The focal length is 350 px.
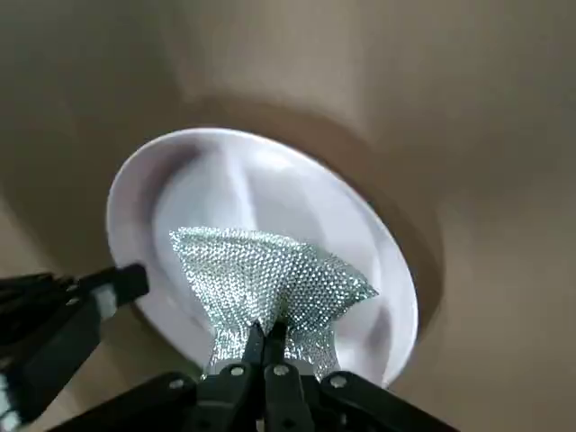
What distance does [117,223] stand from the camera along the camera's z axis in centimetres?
21.0

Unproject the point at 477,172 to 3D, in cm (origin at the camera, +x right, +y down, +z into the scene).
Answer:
(7.5, -1.8, 13.8)

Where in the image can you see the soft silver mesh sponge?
(269, 279)

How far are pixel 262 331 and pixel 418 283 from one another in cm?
8.4

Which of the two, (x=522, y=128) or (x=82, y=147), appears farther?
(x=82, y=147)

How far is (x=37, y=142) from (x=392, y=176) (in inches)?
8.99

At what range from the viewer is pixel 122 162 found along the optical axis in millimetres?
208

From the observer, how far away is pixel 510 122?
4.94 inches

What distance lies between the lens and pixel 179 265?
0.234 metres

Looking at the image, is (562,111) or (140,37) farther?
(140,37)

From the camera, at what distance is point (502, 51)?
4.57 inches

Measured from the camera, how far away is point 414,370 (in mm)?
202

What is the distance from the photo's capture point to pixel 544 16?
108 millimetres

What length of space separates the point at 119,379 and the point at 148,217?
0.818 feet

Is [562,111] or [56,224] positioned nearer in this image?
[562,111]

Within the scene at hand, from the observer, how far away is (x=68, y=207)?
25.1cm

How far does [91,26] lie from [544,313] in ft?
0.835

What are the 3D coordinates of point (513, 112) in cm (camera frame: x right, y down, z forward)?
(8.0, -3.7, 12.4)
